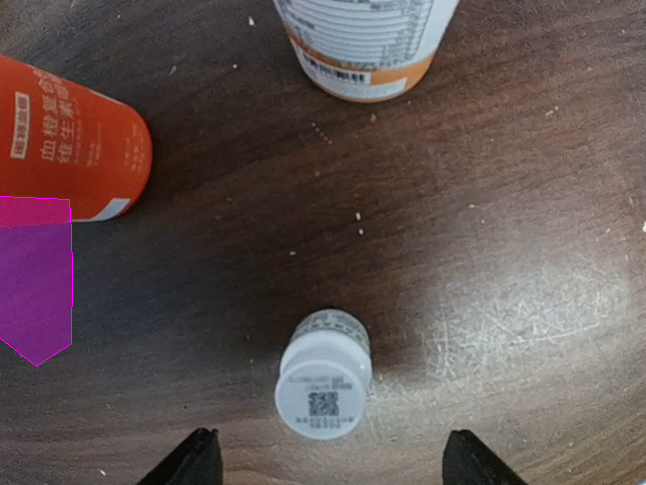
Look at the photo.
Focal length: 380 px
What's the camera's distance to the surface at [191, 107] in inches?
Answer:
5.7 inches
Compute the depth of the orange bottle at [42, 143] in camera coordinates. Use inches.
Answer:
3.3 inches
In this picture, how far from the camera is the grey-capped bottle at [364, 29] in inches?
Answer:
3.0 inches
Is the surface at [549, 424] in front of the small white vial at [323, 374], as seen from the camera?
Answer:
no
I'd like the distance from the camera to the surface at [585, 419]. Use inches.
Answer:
5.5 inches
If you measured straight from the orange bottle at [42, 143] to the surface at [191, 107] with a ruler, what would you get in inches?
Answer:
2.8 inches
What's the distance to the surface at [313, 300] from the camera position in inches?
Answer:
5.8 inches
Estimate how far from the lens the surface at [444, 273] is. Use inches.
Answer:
5.6 inches
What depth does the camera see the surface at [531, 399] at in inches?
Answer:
5.5 inches
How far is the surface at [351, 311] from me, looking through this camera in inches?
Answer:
5.7 inches
